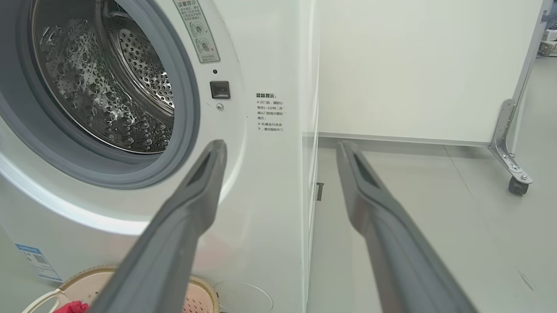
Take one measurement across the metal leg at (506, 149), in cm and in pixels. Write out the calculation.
Actual size ≈ 24.2 cm
Endpoints: (499, 111), (516, 194)
Size in pixels = √((516 - 499)² + (194 - 111)²) = 85 px
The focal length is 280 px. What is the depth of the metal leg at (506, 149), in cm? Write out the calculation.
Depth = focal length × actual size / size in pixels = 280 × 24.2 / 85 = 79.7 cm
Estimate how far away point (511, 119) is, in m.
0.826
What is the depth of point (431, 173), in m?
0.843
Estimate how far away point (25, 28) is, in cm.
38.3
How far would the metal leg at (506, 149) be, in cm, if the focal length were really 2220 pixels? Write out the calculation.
Depth = focal length × actual size / size in pixels = 2220 × 24.2 / 85 = 632.0 cm
